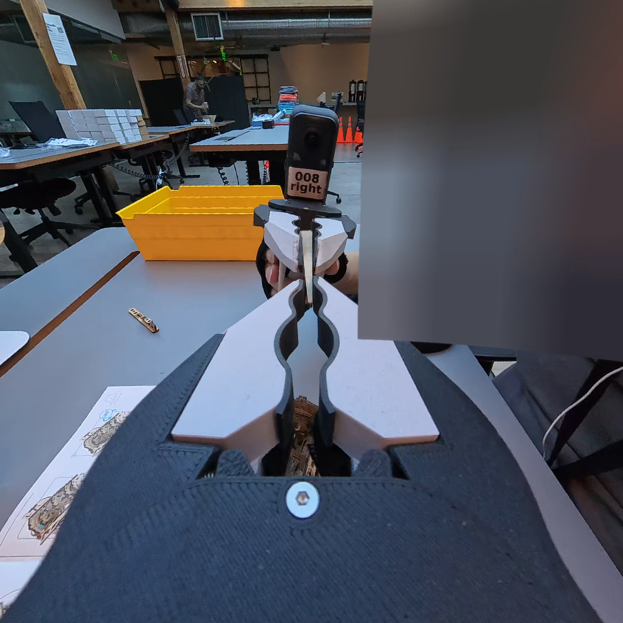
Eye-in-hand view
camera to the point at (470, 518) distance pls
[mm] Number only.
49
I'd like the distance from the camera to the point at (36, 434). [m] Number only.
0.275
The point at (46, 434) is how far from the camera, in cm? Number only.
27.5
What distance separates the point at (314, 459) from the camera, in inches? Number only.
8.4
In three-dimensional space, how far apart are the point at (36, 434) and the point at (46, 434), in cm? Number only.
1.0
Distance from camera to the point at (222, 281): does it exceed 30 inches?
No.
